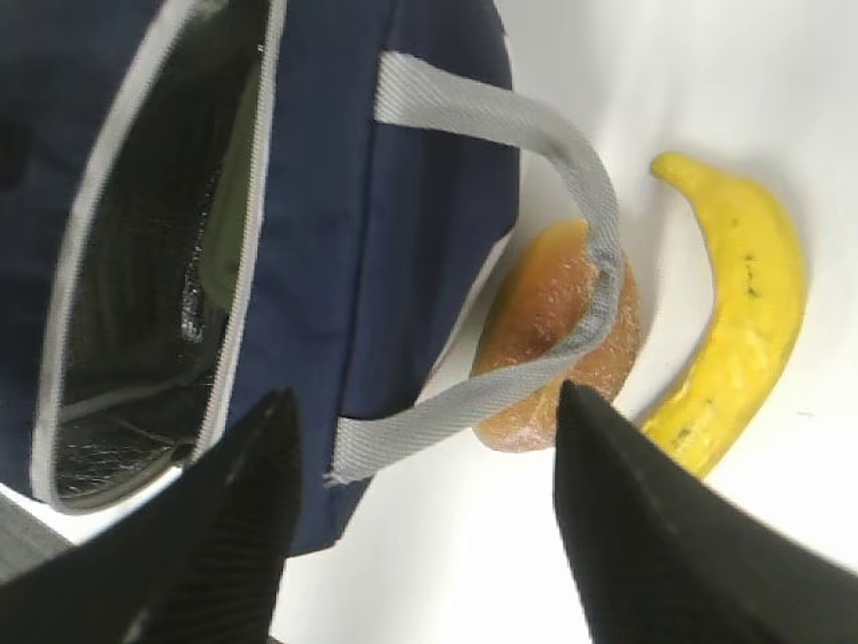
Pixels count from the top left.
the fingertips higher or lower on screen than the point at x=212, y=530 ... Higher.
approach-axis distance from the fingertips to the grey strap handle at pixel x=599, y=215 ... 14.0 cm.
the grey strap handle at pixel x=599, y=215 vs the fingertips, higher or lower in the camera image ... Higher.
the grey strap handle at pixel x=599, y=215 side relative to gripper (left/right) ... Right.
